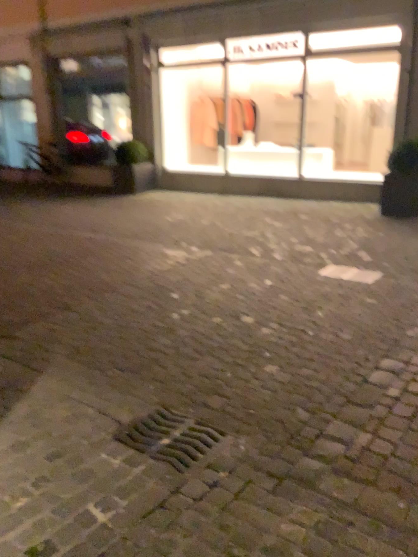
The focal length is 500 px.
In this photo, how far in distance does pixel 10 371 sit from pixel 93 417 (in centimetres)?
79

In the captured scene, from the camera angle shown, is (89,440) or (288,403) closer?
(89,440)

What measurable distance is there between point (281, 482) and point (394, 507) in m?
0.43

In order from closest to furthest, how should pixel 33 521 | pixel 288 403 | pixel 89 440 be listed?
pixel 33 521 → pixel 89 440 → pixel 288 403

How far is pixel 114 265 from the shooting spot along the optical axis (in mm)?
4909

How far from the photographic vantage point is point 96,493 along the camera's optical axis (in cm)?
196

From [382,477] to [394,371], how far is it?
35.1 inches

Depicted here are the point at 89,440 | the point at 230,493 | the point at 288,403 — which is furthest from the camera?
the point at 288,403

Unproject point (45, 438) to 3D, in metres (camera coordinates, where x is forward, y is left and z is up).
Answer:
(2.32, 0.76, -0.75)

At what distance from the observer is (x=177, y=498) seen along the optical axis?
1943 mm

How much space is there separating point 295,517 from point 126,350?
164 cm

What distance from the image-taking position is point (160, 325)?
3535mm

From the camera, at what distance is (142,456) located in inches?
86.9

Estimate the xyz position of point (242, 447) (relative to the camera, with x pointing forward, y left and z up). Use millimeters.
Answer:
(2252, -149, -767)

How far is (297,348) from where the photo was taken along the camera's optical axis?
10.2ft

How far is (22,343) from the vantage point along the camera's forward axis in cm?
333

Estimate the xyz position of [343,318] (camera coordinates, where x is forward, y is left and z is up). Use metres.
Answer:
(3.53, -0.96, -0.28)

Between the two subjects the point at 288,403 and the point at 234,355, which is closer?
the point at 288,403

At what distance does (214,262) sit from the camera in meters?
4.89

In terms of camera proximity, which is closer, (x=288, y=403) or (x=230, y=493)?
(x=230, y=493)

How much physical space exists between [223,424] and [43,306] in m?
2.10

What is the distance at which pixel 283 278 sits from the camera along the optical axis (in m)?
4.38

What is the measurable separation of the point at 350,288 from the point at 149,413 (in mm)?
2244
